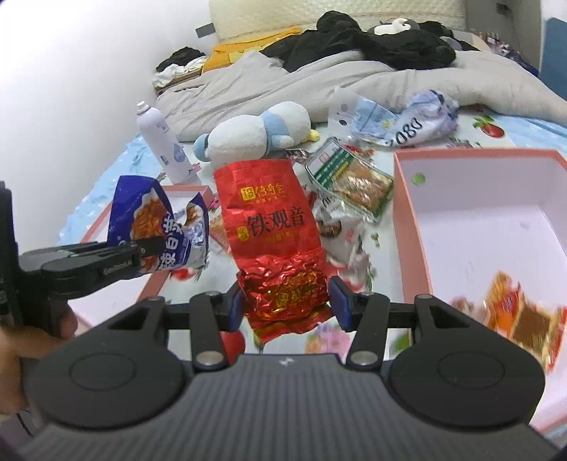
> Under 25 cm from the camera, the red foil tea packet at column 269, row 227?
Yes
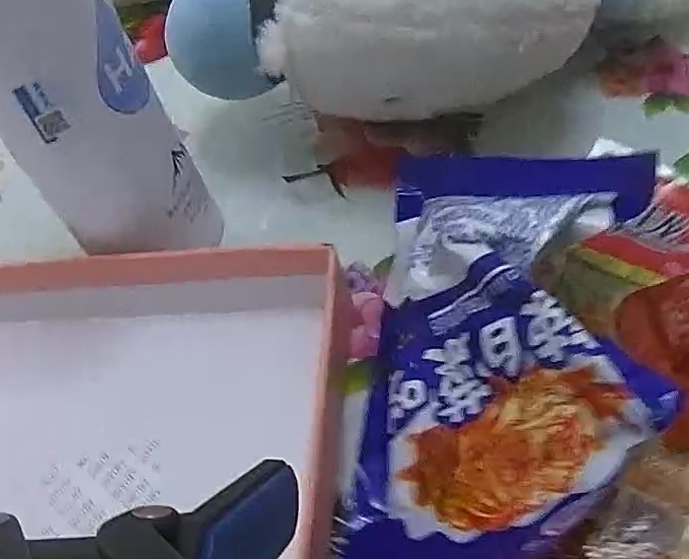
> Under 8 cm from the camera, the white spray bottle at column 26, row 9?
No
